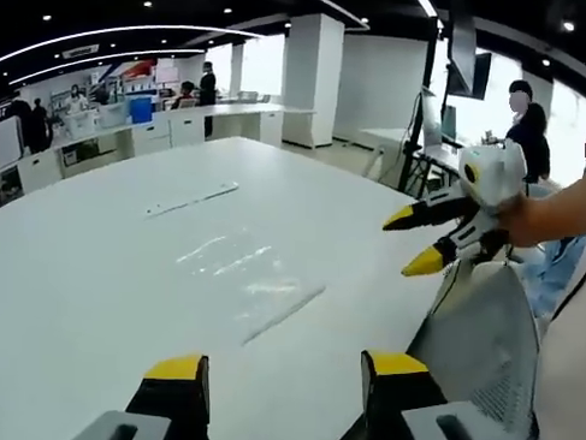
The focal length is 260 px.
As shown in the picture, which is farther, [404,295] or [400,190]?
[400,190]

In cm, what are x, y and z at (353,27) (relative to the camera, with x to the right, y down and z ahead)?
(104.1, -326.3, 326.8)

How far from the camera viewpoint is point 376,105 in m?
3.800

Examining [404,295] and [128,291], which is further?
[404,295]

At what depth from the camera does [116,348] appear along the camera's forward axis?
0.802 ft

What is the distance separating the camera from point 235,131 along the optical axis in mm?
3353

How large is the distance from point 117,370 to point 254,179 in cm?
65.4

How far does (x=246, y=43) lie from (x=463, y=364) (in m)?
6.144

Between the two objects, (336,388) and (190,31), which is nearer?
(336,388)

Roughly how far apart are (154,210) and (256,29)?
5348 mm

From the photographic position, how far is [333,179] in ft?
2.825

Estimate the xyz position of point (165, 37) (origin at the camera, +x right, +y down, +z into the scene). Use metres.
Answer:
(-3.011, -4.532, 4.410)

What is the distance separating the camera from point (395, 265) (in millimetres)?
474

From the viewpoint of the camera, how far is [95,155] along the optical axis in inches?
131.78

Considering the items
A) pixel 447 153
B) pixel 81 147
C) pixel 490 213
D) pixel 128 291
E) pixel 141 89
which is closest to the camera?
pixel 490 213

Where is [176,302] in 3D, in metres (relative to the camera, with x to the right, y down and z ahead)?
(-0.175, 0.122, 0.337)

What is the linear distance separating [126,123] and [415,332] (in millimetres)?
2769

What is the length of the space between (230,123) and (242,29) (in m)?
2.778

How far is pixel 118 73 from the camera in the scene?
434.8 centimetres

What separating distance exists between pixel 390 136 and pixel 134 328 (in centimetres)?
232.9

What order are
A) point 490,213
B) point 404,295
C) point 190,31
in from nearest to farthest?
point 490,213, point 404,295, point 190,31

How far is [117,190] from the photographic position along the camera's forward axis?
65.1 cm

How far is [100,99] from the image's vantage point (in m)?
4.247
